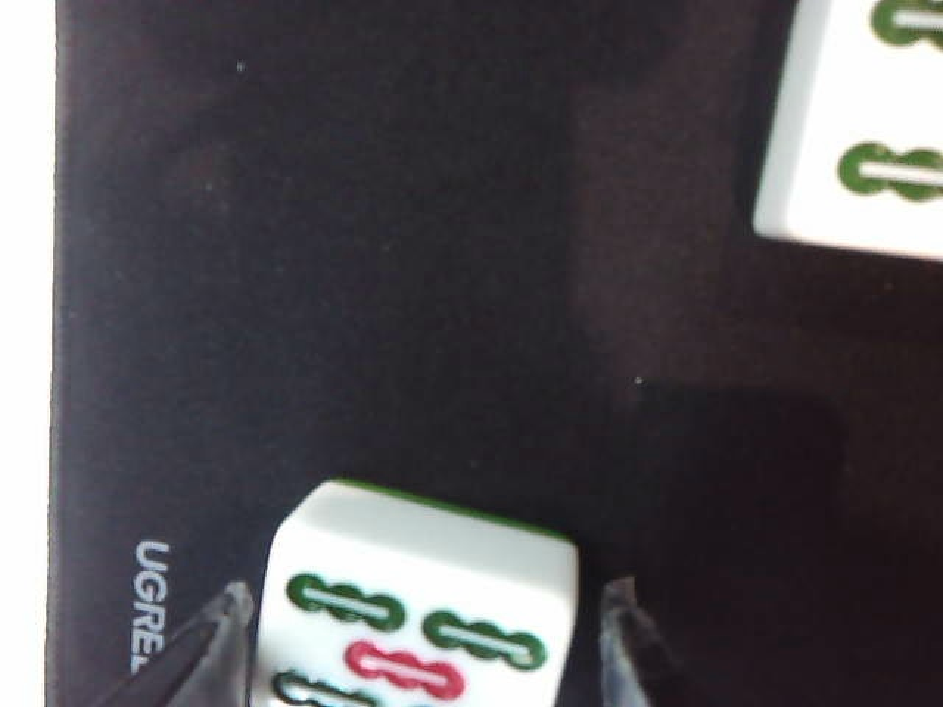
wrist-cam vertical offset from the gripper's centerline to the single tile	up: 0.4 cm
